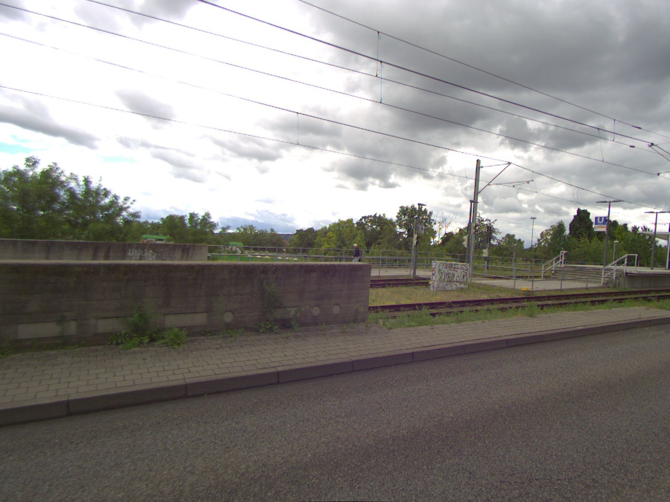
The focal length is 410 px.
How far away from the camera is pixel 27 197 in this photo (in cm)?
2074

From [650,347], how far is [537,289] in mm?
12555

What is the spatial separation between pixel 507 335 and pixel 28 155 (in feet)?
84.7

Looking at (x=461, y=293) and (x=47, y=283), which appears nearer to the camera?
(x=47, y=283)

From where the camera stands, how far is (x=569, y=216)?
74658mm

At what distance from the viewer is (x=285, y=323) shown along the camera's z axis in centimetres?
665

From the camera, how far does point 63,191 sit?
21983 millimetres

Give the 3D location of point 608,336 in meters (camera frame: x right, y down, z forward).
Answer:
(5.07, 1.53, 7.42)

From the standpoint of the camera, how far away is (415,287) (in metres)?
17.7

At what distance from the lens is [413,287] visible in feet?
58.4

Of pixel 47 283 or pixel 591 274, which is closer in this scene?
pixel 47 283

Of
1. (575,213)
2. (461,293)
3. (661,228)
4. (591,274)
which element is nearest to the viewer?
(461,293)

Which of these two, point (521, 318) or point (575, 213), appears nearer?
point (521, 318)

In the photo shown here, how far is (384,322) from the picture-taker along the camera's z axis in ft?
24.2

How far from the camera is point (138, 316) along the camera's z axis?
5.63 m

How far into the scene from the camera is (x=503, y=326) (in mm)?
7336

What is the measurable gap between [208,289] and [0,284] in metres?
2.34

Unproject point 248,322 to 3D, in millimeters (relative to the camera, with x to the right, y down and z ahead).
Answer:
(-1320, 1064, 6413)

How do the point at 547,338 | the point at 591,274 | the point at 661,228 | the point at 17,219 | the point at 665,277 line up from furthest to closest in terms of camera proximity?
the point at 661,228 → the point at 665,277 → the point at 591,274 → the point at 17,219 → the point at 547,338

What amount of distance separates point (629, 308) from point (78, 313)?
11.6 m

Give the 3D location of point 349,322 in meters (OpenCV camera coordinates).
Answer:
(0.26, 1.19, 7.12)

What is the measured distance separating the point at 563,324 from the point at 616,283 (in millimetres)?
19593

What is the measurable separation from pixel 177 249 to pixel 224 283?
11945 millimetres
